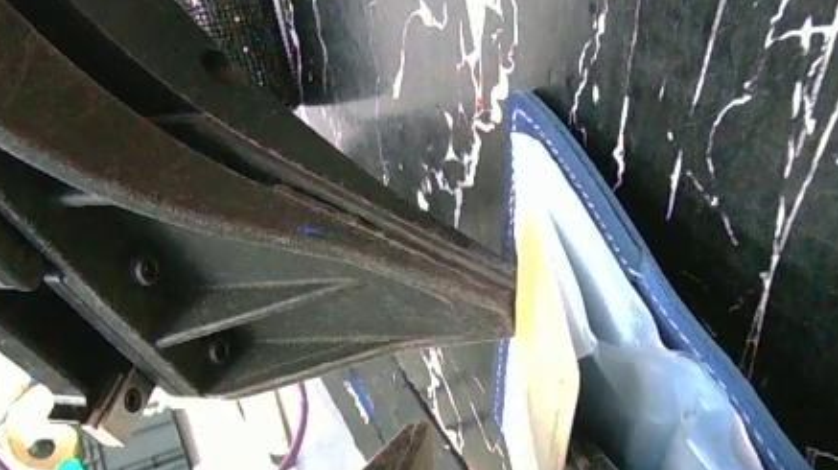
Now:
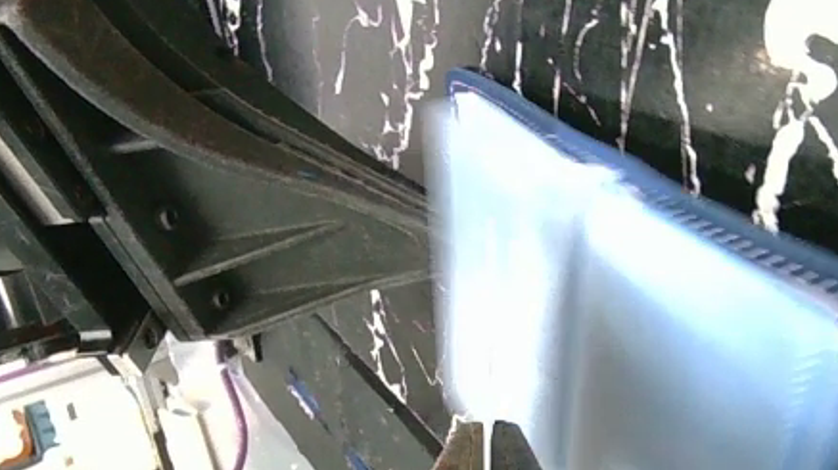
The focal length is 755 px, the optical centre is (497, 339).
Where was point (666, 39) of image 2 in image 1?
out of view
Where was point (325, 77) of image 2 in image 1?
[382, 74]
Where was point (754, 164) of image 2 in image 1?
out of view
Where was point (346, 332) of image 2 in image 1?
[401, 355]
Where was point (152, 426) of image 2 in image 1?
hidden
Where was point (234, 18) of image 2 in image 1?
out of view
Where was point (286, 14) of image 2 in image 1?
out of view
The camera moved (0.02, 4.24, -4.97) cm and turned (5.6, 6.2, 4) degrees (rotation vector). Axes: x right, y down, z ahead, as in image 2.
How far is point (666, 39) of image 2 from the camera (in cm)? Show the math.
In image 1: out of view, so can't triangulate
Estimated depth ≈ 14.4 cm
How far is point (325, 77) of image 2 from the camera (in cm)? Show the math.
In image 1: (382, 74)
Lens distortion: small
Without the rotation = (382, 74) rotated by (-5.6, -6.2, -4) degrees = (285, 161)
Disparity in y = 161 − 77 = 84 px
Pixels from centre = 161 − 339 = -178 px
Depth = (focal length × move down − pixels from centre × move ahead) ÷ disparity = (755 × 4.24 − (-178) × (-4.97)) ÷ 84 = (3201.2 − 884.66) ÷ 84 = 2316.54 ÷ 84 = 27.6 cm
